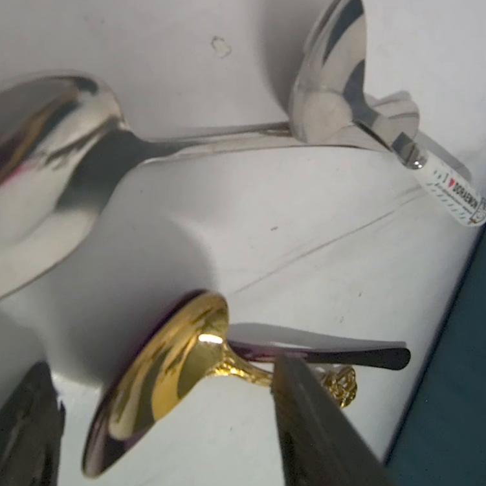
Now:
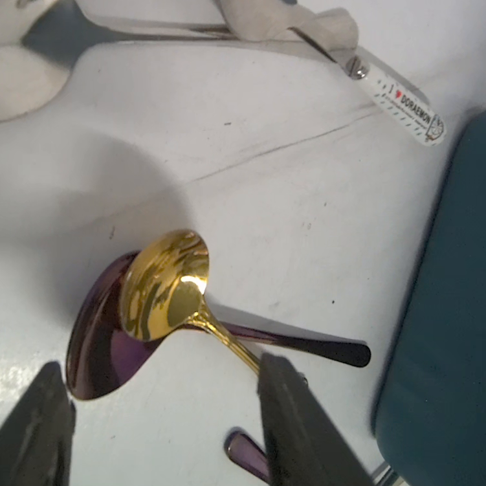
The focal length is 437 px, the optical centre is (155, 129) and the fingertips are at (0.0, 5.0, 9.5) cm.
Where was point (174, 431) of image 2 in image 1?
out of view
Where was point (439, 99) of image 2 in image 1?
[480, 171]
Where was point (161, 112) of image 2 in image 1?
[206, 226]
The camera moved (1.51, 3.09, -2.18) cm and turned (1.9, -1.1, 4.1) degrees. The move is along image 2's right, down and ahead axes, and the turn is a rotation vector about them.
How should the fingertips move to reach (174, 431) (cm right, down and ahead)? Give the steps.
Same point in image 1: out of view, so can't triangulate
Depth ≈ 17.0 cm
Right of the camera ≈ 0.7 cm
Down from the camera ≈ 11.0 cm
Offset = (right, down, depth) - fingertips = (0.7, 11.0, 17.0) - (0.0, 5.0, 9.5) = (0.7, 6.0, 7.5) cm
Between the fingers? no
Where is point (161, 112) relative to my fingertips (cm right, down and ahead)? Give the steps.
Same point in image 1: (206, 226)
Lens distortion: small
Without the rotation = (206, 226) rotated by (-1.9, 1.1, -4.1) degrees = (222, 237)
Parallax in y = 237 - 112 = 125 px
Pixels from centre = 237 - 129 = 108 px
Depth = (focal length · move down - pixels from centre · move ahead) / parallax = (437 · 3.09 - 108 · (-2.18)) / 125 = (1350.33 - (-235.44)) / 125 = 1585.77 / 125 = 12.7 cm
Right of the camera = (x - centre x) · depth / focal length = (161 - 155) · 12.7 / 437 = 0.2 cm
Down from the camera = (y - centre y) · depth / focal length = (112 - 129) · 12.7 / 437 = -0.5 cm
Offset = (right, down, depth) - fingertips = (0.2, -0.5, 12.7) - (0.0, 5.0, 9.5) = (0.2, -5.5, 3.2) cm
Between the fingers? no
